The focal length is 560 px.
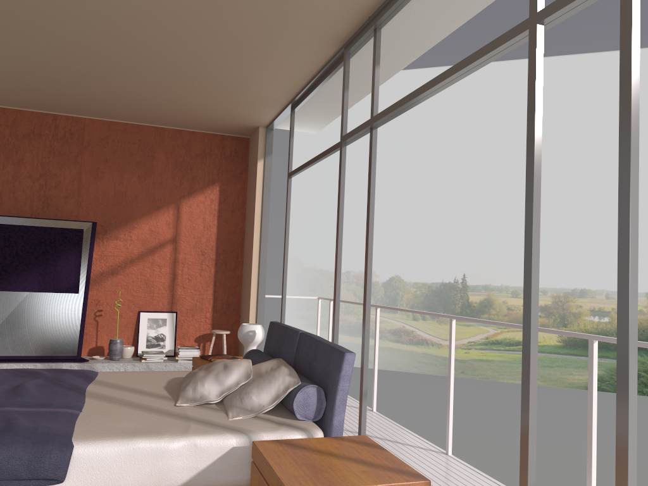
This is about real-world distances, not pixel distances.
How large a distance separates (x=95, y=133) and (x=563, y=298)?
1881 cm

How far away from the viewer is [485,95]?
74.4 ft

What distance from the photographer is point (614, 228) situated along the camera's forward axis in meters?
20.7

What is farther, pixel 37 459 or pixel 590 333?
pixel 590 333

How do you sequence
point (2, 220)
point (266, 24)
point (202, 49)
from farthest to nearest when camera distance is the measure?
point (2, 220), point (202, 49), point (266, 24)

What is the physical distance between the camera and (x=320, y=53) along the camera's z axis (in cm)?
461

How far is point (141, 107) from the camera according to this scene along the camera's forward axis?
634 centimetres

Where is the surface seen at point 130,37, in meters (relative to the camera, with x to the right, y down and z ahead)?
(-1.53, -1.63, 4.45)

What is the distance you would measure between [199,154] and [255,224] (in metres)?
1.27

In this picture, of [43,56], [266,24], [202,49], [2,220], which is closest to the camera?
[266,24]

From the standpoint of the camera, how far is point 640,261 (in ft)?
66.6

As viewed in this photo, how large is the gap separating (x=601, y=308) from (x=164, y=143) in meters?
18.6

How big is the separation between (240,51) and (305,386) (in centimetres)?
295

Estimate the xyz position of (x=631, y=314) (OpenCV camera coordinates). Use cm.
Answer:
(99, 23, 181)

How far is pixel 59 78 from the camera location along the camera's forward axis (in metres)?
5.51

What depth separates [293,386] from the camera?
3.00m

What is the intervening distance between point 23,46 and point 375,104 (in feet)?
10.2

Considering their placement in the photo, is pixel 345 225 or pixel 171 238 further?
pixel 345 225

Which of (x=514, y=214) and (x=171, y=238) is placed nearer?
(x=171, y=238)

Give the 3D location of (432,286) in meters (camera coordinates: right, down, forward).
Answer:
(4.42, 1.77, 22.85)

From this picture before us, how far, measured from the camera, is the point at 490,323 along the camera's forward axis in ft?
12.1

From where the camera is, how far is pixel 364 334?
380 cm

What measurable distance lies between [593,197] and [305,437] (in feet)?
69.2
